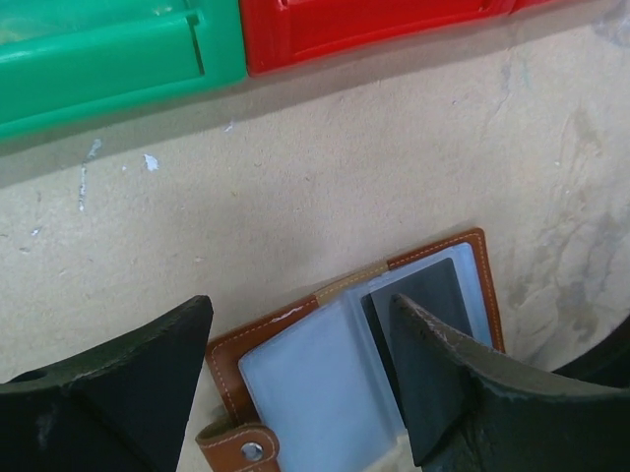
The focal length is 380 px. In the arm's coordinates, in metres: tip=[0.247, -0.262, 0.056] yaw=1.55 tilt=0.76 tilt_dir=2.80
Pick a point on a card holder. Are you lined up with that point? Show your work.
Card holder: pixel (291, 379)
Spot straight below the gripper: (278, 280)
Gap right in the picture ≈ 0.004 m
Gap up in the picture ≈ -0.046 m
Picture right, in the arm's axes = (cos(yaw), sin(yaw)) = (cos(1.55), sin(1.55)) = (0.021, 1.000)
Picture up, in the arm's axes = (-sin(yaw), cos(yaw)) = (-1.000, 0.021)
Move = gap right × picture right + gap up × picture up = 0.004 × (0.021, 1.000) + (-0.046) × (-1.000, 0.021) = (0.046, 0.003) m
Goal = tip + move = (0.247, -0.262) + (0.046, 0.003) = (0.293, -0.259) m
Length of the move = √(0.046² + 0.003²) = 0.046 m
Lined up (within 0.02 m)? 0.046 ≥ 0.02, so no
